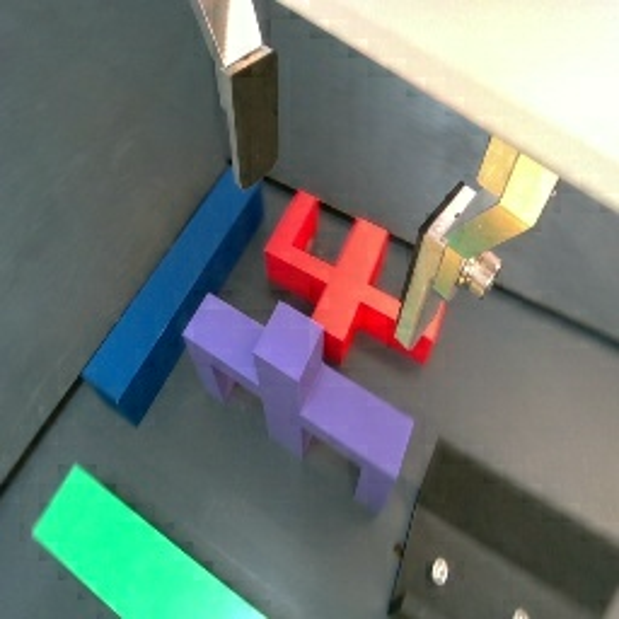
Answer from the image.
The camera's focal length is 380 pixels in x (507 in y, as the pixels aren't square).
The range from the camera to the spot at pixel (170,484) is 281 millimetres.
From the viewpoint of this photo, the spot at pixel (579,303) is 326 millimetres away.
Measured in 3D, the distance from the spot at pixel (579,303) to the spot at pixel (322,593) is 280 millimetres.
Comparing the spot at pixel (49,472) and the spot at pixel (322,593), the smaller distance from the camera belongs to the spot at pixel (322,593).
